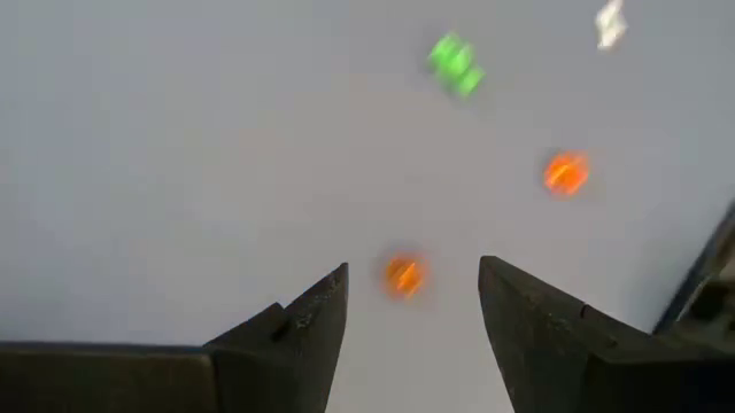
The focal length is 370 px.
camera-to-surface at <106, 21> distance: 19.6 centimetres
3D distance between the surface at <49, 314> and the surface at <427, 150>: 22.0 centimetres
est. distance the surface at <443, 91> to the surface at <315, 61>: 8.0 centimetres
distance from camera to the surface at <161, 47>: 20.0 centimetres
the surface at <315, 61> distance from lens: 21.6 centimetres
the surface at <238, 170> range from camera: 20.6 centimetres
